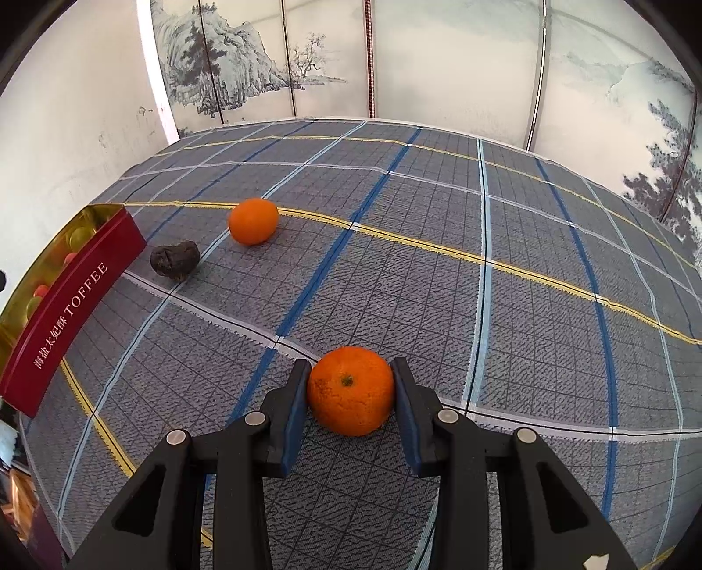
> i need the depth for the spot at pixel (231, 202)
I'd estimate 24.8 cm.
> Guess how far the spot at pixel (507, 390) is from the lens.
The spot at pixel (507, 390) sits about 11.5 cm away.
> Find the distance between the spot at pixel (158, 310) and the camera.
Maybe 16.1 cm.
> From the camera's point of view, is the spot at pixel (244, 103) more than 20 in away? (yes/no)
yes
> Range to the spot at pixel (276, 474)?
The depth is 6.0 cm.
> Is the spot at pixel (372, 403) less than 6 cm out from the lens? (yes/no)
no
